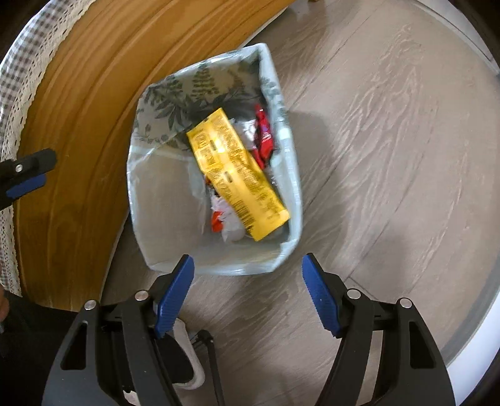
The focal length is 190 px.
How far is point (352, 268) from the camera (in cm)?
33.8
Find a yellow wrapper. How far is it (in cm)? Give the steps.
Pixel: (234, 175)
Opposite edges: (215, 190), (257, 163)
Size in pixels = √((257 − 215)² + (190 − 163)²) = 50 px
True size ≈ 8.9 cm
Distance from the camera = focal length × true size / size in pixels = 190 × 8.9 / 50 = 33.8 cm
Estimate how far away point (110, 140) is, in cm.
29.1
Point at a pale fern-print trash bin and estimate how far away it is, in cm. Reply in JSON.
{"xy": [162, 219], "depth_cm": 28.8}
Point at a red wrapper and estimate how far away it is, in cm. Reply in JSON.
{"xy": [264, 134], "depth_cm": 32.0}
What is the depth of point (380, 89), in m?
0.324
